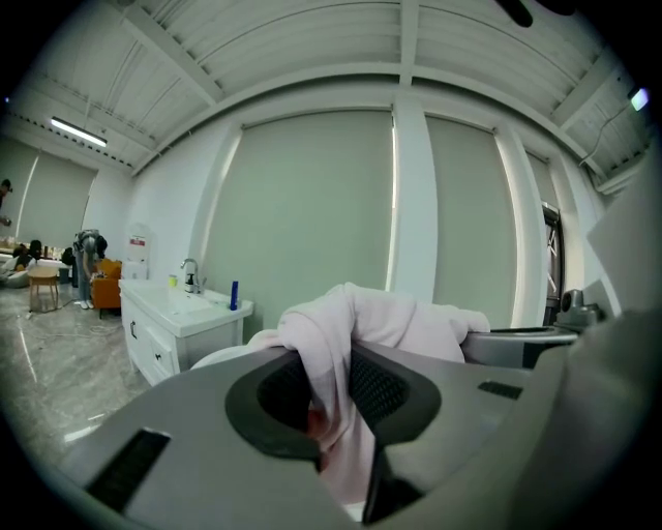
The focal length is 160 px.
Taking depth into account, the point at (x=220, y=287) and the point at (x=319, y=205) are 1047 millimeters apart.
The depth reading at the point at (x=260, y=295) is 1077 millimeters.
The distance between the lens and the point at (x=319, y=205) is 1036 millimeters.
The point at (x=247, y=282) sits 1108 millimeters from the camera.
